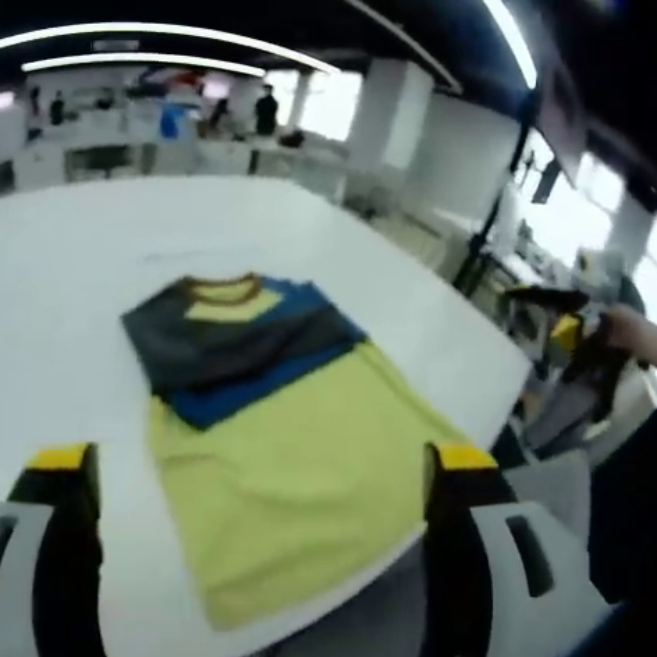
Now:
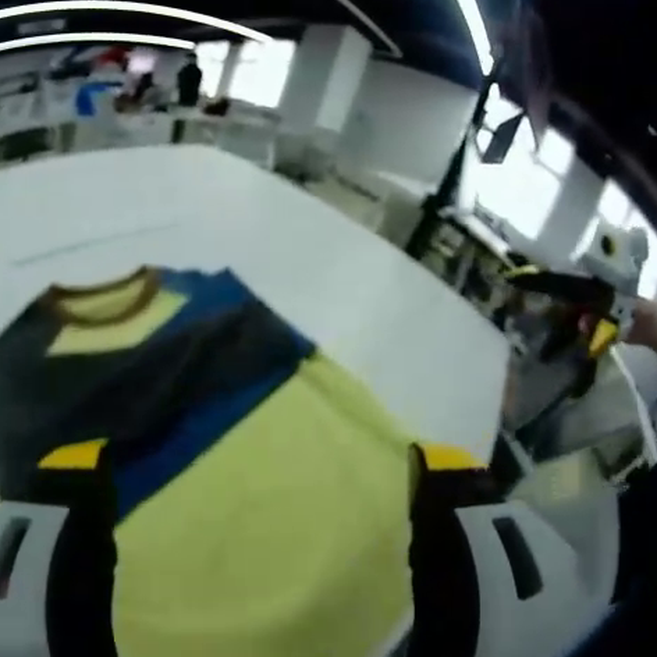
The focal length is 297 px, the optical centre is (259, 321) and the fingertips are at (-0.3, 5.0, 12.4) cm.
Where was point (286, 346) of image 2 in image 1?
[347, 332]
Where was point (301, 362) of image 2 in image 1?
[357, 344]
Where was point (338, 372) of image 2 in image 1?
[384, 357]
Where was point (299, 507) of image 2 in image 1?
[348, 430]
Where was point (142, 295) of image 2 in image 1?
[250, 291]
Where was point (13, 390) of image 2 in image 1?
[160, 336]
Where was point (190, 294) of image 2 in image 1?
[284, 294]
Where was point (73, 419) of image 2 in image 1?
[203, 357]
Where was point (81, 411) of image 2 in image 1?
[208, 354]
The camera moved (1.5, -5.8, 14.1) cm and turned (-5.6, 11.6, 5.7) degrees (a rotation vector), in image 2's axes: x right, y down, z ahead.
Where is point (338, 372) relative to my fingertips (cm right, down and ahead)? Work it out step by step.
Same point in image 1: (384, 357)
Lens distortion: small
Without the rotation = (384, 357) rotated by (5.6, -11.6, -5.7) degrees = (319, 318)
Disparity in y = 318 - 372 = -54 px
Pixels from centre = 318 - 321 = -3 px
Depth = (focal length · move down - pixels from centre · move ahead) / disparity = (297 · (-5.8) - (-3) · 14.1) / (-54) = (-1722.6 - (-42.3)) / (-54) = -1680.3 / (-54) = 31.1 cm
Right of the camera ≈ 8.6 cm
Down from the camera ≈ 5.5 cm
From the fingertips = (right, down, depth) - fingertips = (8.6, 5.5, 31.1) - (-0.3, 5.0, 12.4) = (8.9, 0.5, 18.7) cm
Between the fingers? no
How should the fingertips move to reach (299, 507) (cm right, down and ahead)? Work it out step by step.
Same point in image 1: (348, 430)
Lens distortion: too large to triangulate
Depth ≈ 19.0 cm
Right of the camera ≈ 3.0 cm
Down from the camera ≈ 13.9 cm
From the fingertips = (right, down, depth) - fingertips = (3.0, 13.9, 19.0) - (-0.3, 5.0, 12.4) = (3.3, 8.9, 6.6) cm
Between the fingers? no
